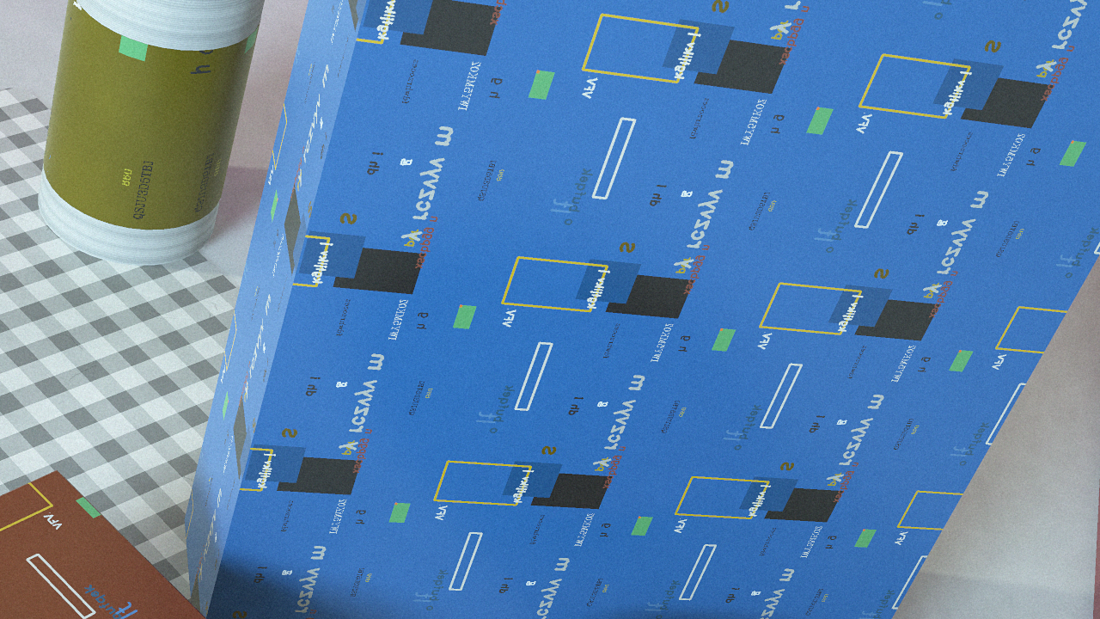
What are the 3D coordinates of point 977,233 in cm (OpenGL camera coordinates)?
(10.4, 1.8, -48.5)

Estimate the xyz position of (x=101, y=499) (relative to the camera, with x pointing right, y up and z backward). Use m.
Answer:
(-0.127, -0.054, -0.568)

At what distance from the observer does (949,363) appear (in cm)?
51.3

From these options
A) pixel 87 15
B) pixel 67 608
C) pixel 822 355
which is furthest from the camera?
pixel 87 15

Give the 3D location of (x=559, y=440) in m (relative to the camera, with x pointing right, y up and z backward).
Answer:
(0.002, -0.033, -0.504)

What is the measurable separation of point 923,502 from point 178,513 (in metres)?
0.210

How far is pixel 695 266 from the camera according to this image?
474mm

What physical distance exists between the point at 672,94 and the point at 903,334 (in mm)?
104

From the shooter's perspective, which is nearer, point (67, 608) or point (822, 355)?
point (67, 608)

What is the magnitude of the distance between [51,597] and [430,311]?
0.364ft

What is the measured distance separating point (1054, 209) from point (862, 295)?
5.0 cm

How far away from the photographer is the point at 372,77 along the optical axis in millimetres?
421

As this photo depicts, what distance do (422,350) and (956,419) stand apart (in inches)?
5.86

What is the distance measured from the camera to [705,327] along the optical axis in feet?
1.602

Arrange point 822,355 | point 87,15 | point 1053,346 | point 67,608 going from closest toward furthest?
point 67,608, point 822,355, point 87,15, point 1053,346

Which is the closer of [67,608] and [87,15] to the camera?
[67,608]

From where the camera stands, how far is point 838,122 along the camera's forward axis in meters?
0.454

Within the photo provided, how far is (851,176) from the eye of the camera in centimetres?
46.5

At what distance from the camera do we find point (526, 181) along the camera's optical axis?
1.468 feet

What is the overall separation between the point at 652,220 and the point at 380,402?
8.1 centimetres

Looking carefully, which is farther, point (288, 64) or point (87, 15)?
point (288, 64)

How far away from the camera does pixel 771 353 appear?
0.499 meters

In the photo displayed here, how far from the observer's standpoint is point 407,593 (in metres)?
0.532
